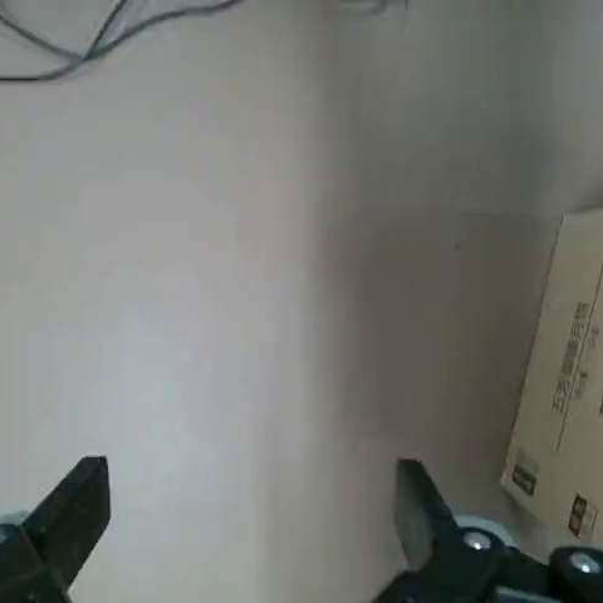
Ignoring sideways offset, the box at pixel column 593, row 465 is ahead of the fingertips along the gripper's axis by 0.283 m.
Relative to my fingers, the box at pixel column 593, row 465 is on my right.
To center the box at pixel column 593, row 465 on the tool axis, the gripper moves 0.293 m right and 0.131 m down.
